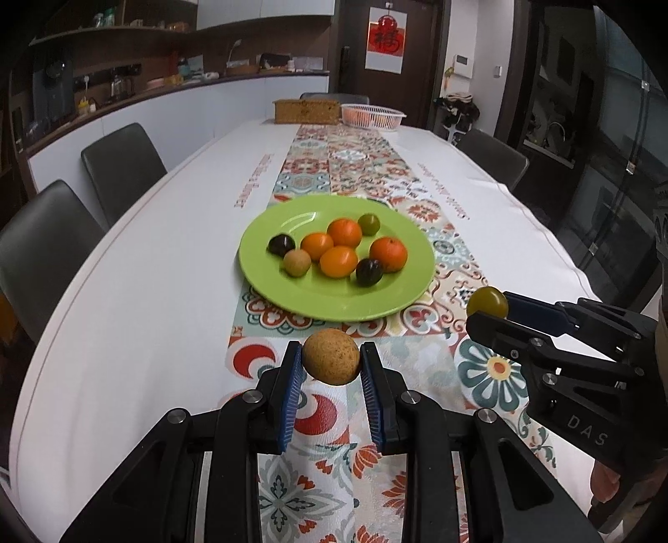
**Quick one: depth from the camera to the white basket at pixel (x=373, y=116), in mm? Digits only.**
780

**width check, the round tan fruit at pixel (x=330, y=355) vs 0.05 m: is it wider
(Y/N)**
N.

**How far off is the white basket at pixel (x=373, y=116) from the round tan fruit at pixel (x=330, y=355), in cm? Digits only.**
93.7

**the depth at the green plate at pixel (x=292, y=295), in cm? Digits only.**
22.9

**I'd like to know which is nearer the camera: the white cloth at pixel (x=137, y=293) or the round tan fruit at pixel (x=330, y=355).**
round tan fruit

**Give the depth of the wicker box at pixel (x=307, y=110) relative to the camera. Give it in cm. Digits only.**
81.6

